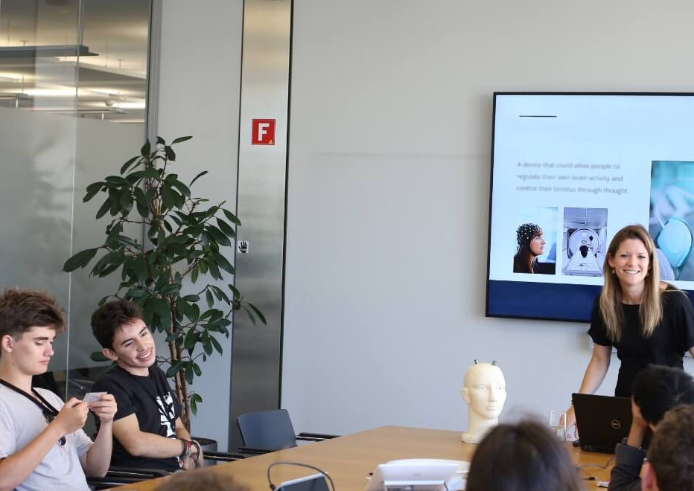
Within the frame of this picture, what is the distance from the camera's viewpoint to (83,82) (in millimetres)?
7457

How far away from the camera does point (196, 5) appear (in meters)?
7.92

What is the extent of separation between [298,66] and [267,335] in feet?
5.61

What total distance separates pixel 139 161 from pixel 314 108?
1125mm

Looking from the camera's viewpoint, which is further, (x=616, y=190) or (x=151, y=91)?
(x=151, y=91)

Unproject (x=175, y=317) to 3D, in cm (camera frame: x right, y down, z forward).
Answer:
(-104, 44, 733)

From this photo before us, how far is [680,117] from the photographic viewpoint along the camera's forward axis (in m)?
6.64

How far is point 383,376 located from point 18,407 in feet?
11.6

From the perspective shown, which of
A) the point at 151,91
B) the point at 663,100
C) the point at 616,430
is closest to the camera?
the point at 616,430

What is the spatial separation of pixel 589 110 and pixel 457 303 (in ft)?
4.51

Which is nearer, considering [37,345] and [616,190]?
[37,345]

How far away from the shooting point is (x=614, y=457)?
4.41 m

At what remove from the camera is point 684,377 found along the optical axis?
3670mm

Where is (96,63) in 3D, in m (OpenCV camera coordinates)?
(-1.55, -1.13, 7.55)

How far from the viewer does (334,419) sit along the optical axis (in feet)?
24.6

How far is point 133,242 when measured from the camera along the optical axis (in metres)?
7.27

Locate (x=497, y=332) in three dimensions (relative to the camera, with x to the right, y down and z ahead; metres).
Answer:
(0.89, 0.52, 7.09)

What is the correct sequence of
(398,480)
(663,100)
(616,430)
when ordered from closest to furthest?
(398,480) < (616,430) < (663,100)

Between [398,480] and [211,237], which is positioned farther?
[211,237]

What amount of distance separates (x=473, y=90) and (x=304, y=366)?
2.02 m

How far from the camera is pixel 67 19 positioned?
7.32 m

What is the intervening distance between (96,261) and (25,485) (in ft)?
11.9

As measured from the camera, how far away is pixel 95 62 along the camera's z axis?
297 inches
